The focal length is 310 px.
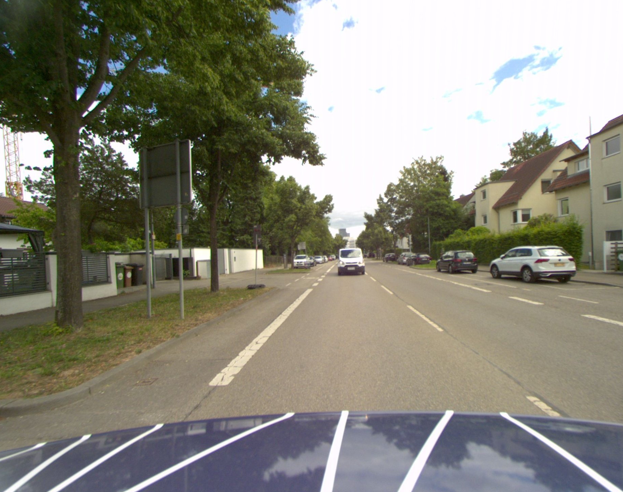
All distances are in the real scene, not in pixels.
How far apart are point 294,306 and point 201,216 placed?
35889 millimetres

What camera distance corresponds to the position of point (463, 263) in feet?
62.1

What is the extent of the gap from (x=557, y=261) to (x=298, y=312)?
35.7 ft

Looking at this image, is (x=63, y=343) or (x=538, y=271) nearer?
(x=63, y=343)

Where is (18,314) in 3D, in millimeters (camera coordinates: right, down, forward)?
(-8163, 1964, 9698)

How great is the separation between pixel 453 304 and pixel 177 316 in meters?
7.87

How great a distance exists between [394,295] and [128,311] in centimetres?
877

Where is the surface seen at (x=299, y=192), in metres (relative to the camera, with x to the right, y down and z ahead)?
(-0.91, -5.19, 30.63)

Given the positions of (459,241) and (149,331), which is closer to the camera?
(149,331)

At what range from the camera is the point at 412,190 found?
47709mm

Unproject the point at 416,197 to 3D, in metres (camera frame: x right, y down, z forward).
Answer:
(15.27, -6.88, 42.97)

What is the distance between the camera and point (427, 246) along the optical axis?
148 feet

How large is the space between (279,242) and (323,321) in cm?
3461

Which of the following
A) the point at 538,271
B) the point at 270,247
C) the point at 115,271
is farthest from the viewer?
the point at 270,247

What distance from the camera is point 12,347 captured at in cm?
619

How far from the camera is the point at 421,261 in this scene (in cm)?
3119

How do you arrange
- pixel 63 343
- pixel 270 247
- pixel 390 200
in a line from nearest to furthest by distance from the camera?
1. pixel 63 343
2. pixel 270 247
3. pixel 390 200

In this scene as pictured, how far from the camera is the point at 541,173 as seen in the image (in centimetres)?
2696

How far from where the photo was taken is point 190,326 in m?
7.29

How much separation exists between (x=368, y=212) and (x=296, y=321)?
1569 inches

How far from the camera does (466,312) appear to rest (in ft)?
25.2

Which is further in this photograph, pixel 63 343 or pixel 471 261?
pixel 471 261

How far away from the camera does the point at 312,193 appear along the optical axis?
31.2m
